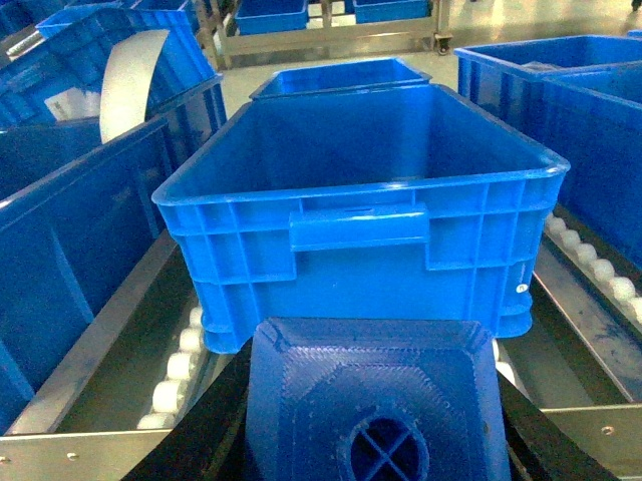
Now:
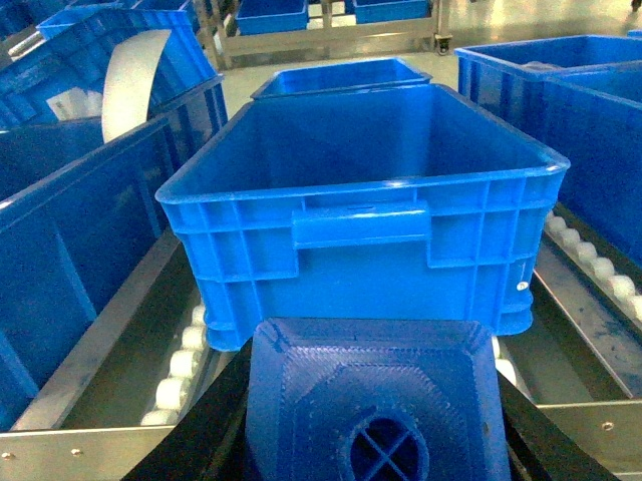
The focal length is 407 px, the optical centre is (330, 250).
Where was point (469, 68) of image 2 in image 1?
[469, 68]
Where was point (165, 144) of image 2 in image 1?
[163, 145]
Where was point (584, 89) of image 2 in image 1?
[584, 90]
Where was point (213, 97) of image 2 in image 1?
[212, 97]
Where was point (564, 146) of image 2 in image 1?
[563, 148]
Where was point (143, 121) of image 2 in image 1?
[142, 122]
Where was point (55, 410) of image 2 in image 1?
[51, 413]
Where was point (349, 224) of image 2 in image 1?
[347, 227]
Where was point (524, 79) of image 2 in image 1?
[523, 79]
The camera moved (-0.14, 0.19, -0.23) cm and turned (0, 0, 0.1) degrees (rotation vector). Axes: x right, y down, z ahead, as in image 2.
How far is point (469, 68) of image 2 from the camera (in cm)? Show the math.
Same point in image 1: (469, 68)
Lens distortion: small
With the camera's turn undone = (469, 68) rotated by (0, 0, -0.1) degrees = (469, 68)
Shift in x = 469 − 469 = 0 px, too small to triangulate
Depth ≈ 95.7 cm
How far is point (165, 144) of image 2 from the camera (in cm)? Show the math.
Same point in image 1: (163, 145)
Lens distortion: small
With the camera's turn undone = (163, 145) rotated by (0, 0, -0.1) degrees = (163, 145)
Shift in x = 163 − 165 = -2 px, too small to triangulate
Depth ≈ 65.7 cm
